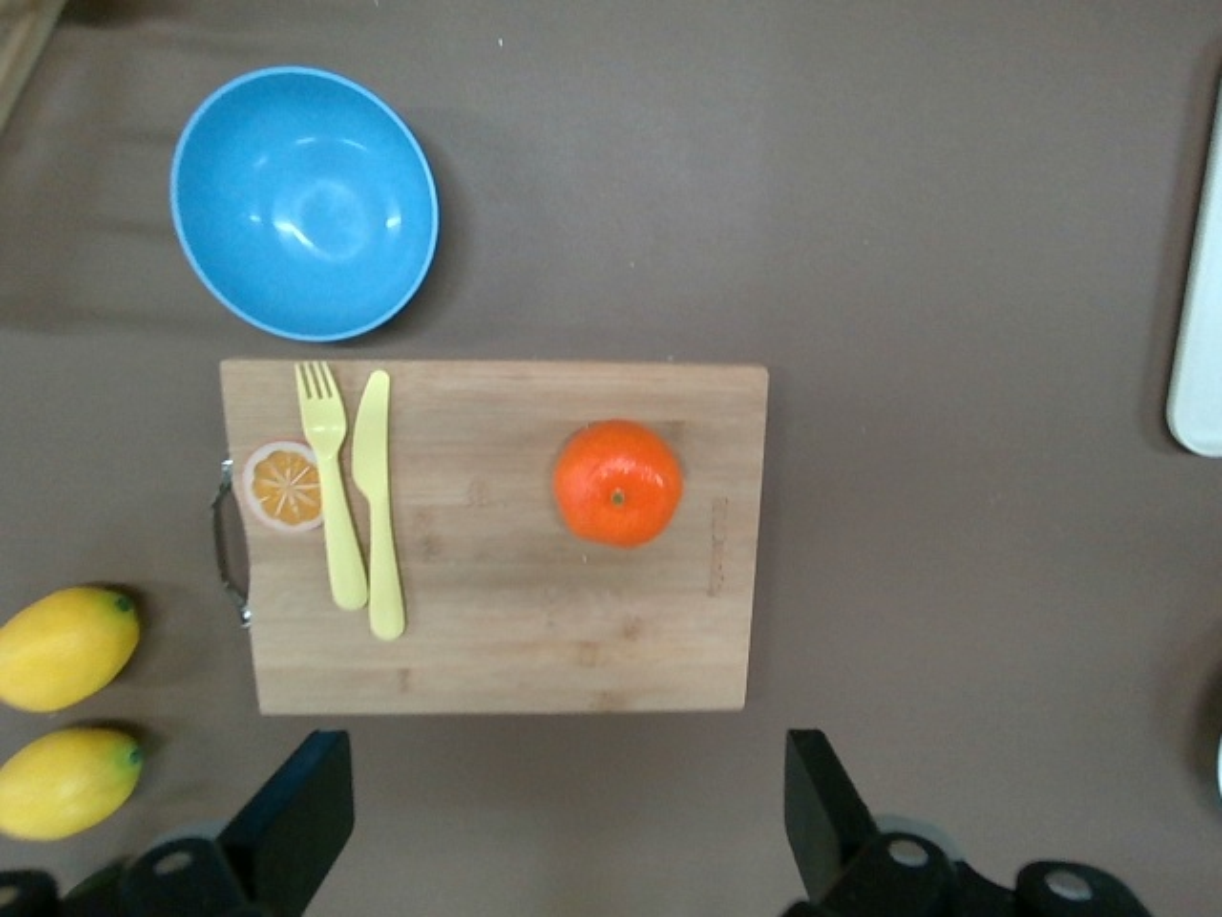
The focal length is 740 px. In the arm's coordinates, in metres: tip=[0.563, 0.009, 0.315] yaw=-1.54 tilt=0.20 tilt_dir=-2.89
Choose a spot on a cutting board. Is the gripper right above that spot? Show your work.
Cutting board: pixel (497, 631)
Where the gripper would land: (577, 445)
Error right in the picture ≈ -0.057 m
Error up in the picture ≈ -0.134 m
Picture right, in the arm's axes = (cos(yaw), sin(yaw)) = (cos(-1.54), sin(-1.54)) = (0.031, -1.000)
Picture up, in the arm's axes = (-sin(yaw), cos(yaw)) = (1.000, 0.031)
Move = error right · picture right + error up · picture up = -0.057 · (0.031, -1.000) + (-0.134) · (1.000, 0.031) = (-0.136, 0.053) m
New position = tip + move = (0.563, 0.009) + (-0.136, 0.053) = (0.427, 0.062) m
Length of the move = √((-0.136)² + 0.053²) = 0.146 m
Lined up (within 0.02 m)? 0.146 ≥ 0.02, so no
